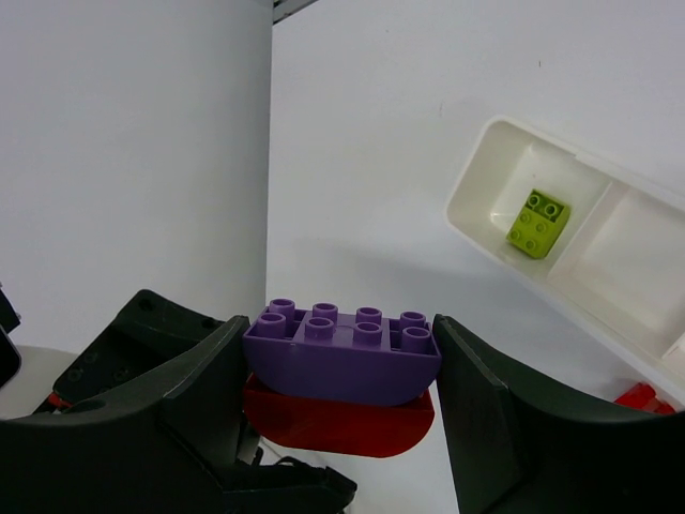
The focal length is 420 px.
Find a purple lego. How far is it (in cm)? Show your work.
Location: (365, 358)
Edges: (243, 343), (440, 363)
Size in the image = sqrt((440 - 243)^2 + (363 - 343)^2) = 198 px
Actual size: about 6.0 cm
Depth = focal length * actual size / size in the image = 420 * 6.0 / 198 = 12.7 cm
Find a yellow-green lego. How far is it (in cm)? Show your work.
Location: (538, 225)
Edges: (524, 250), (554, 197)
Size in the image = sqrt((554 - 524)^2 + (250 - 197)^2) = 61 px
Actual size: about 4.8 cm
Depth = focal length * actual size / size in the image = 420 * 4.8 / 61 = 33.0 cm
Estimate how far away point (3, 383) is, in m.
0.177
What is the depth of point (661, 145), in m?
0.291
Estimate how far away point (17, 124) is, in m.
0.545
